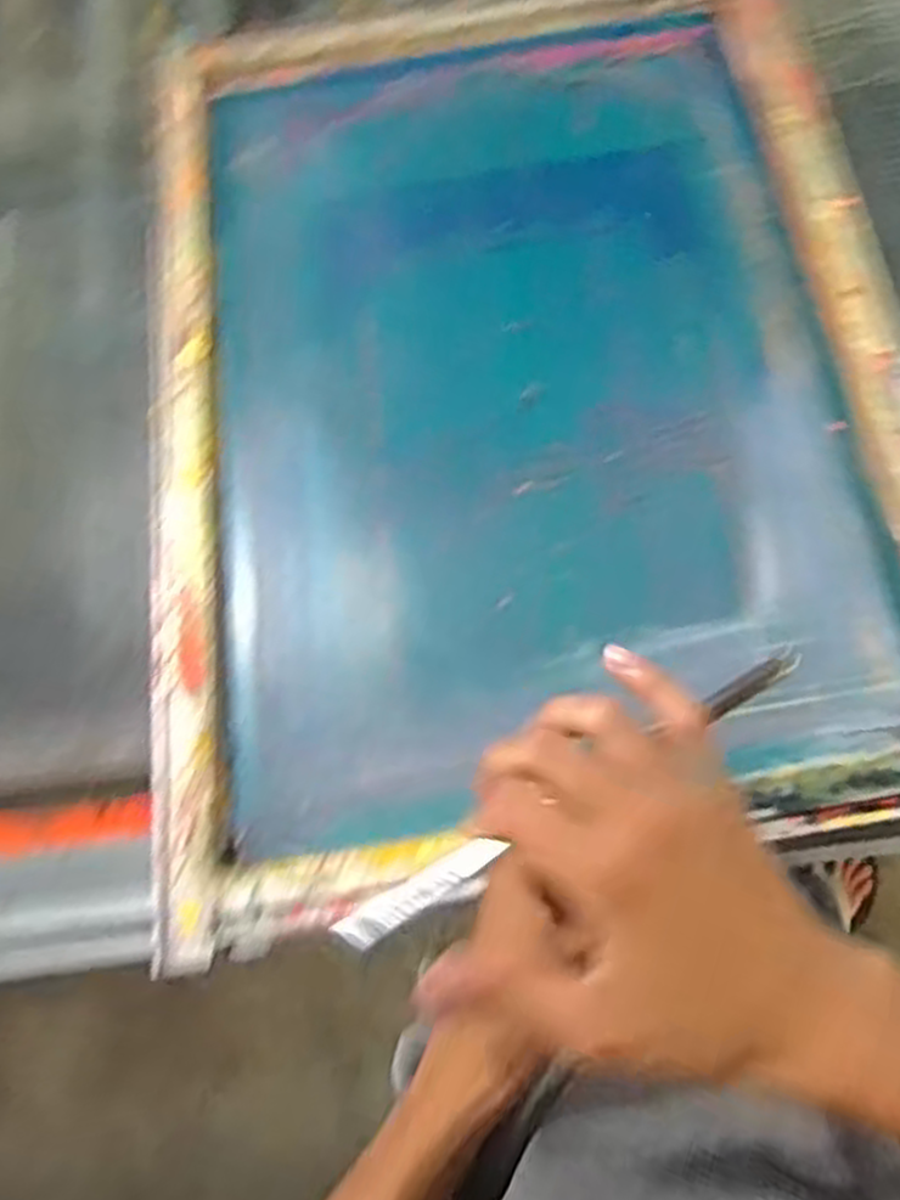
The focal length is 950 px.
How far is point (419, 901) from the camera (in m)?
0.34
